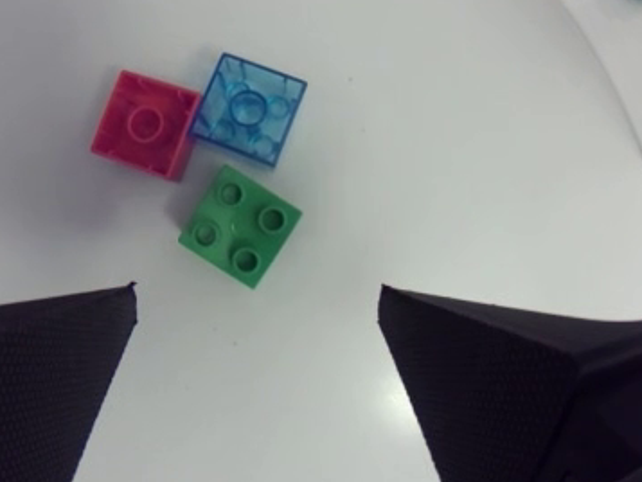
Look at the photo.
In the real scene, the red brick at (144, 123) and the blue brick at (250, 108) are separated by 4 centimetres, point to point.
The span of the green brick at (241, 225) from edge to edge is 3 centimetres.
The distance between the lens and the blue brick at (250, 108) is 14 centimetres.
